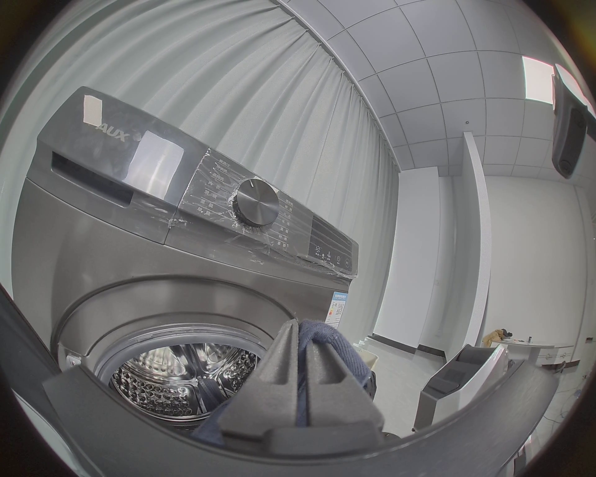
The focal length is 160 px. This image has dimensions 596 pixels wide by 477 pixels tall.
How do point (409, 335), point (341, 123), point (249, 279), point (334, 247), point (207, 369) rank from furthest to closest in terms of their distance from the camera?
point (409, 335)
point (341, 123)
point (207, 369)
point (334, 247)
point (249, 279)

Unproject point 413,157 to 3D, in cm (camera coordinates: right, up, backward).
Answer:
(189.4, 130.5, -210.0)

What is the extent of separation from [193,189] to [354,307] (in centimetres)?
172.8

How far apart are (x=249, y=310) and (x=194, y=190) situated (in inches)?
6.76

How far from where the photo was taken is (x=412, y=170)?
92.37 inches

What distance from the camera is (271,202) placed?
20.2 cm

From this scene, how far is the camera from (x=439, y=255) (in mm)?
1807

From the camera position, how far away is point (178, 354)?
0.35m

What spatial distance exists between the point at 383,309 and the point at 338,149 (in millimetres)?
2204

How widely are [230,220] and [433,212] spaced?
9.151 ft

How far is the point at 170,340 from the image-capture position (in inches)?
5.39

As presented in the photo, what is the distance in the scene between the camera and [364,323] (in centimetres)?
178.3

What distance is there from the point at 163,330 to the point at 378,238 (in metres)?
2.04

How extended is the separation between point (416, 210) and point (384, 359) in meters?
2.15

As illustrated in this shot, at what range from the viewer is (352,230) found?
1363 mm

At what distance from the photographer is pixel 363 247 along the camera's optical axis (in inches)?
60.10

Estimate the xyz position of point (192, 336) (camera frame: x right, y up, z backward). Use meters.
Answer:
(-0.128, -0.120, -0.155)

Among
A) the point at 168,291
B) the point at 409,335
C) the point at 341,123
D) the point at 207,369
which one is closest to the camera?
the point at 168,291

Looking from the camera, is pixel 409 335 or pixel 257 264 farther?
pixel 409 335

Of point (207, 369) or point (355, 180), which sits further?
point (355, 180)

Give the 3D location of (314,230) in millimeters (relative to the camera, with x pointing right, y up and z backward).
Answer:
(28, 12, -277)

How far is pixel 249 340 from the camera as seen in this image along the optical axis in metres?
0.21

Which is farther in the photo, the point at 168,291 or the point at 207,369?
the point at 207,369
